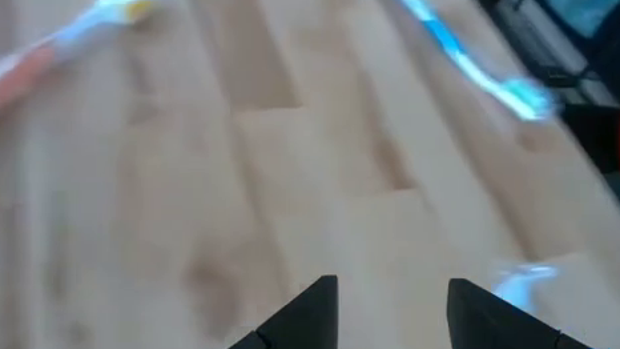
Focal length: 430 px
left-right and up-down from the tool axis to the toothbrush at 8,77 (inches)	left 6.6, up 2.1
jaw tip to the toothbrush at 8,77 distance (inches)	8.1
